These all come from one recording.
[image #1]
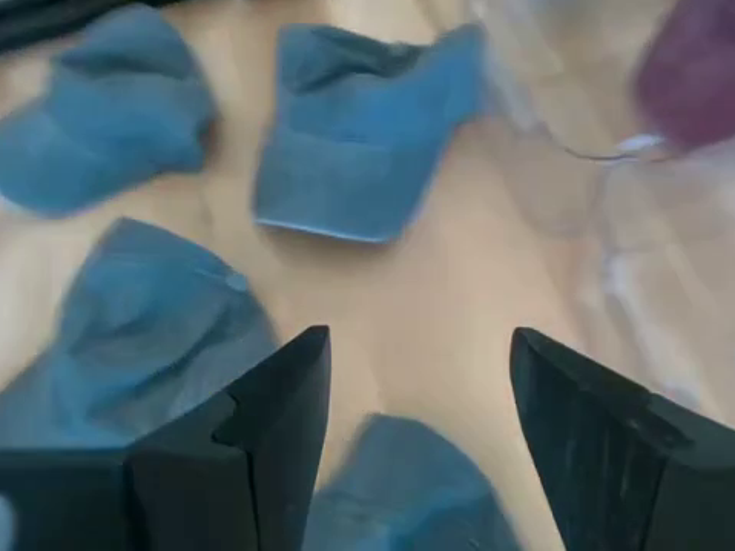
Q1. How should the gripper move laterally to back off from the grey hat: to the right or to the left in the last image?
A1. right

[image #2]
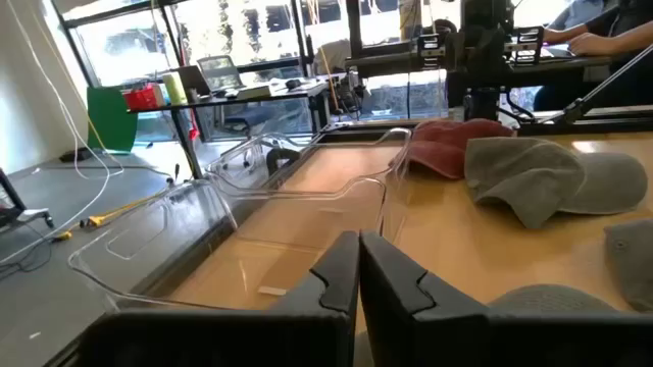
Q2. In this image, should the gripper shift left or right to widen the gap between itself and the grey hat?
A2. left

